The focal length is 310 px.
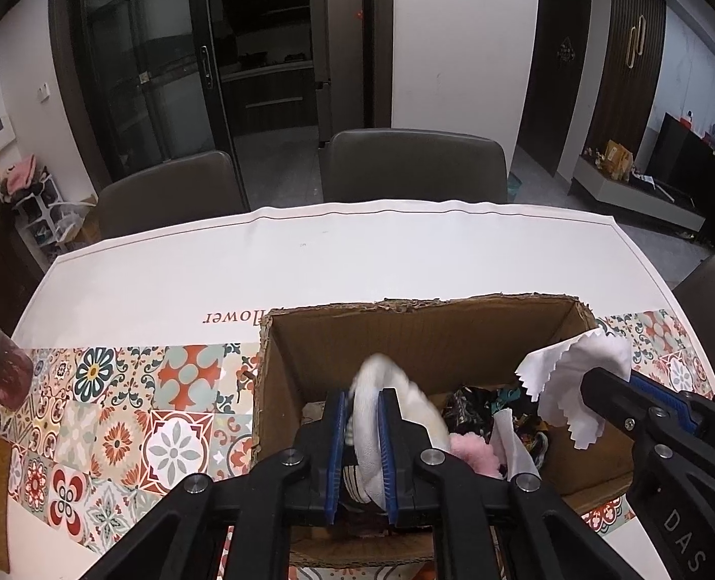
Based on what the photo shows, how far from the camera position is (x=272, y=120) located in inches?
114.79

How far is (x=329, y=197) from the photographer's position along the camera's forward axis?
0.61m

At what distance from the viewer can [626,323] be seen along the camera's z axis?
366 millimetres

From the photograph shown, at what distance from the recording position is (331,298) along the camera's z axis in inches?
16.18

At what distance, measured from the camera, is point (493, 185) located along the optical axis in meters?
0.59

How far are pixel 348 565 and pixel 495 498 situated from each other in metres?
0.09

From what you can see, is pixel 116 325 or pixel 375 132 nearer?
pixel 116 325

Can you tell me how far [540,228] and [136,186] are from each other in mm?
844

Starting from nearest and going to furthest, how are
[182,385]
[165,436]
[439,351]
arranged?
[439,351] < [165,436] < [182,385]

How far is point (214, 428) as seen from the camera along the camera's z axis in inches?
11.31

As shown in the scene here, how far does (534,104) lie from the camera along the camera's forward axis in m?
2.46

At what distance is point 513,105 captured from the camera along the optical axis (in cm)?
108.9

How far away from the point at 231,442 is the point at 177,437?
7.0cm

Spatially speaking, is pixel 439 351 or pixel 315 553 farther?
pixel 439 351

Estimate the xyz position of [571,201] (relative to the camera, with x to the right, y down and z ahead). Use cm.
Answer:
(179.7, -79.6, 212.4)

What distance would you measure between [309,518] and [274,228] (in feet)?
1.68

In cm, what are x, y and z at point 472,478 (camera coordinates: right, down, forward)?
(2.9, 4.7, 6.5)

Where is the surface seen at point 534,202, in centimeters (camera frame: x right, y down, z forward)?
(133.5, -69.4, 204.5)

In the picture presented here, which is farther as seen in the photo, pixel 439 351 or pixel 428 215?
pixel 428 215

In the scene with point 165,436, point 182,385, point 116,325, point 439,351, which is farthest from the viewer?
point 116,325

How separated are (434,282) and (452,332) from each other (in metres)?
0.22

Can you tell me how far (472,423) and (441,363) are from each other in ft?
0.21

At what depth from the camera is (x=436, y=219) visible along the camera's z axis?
0.53m
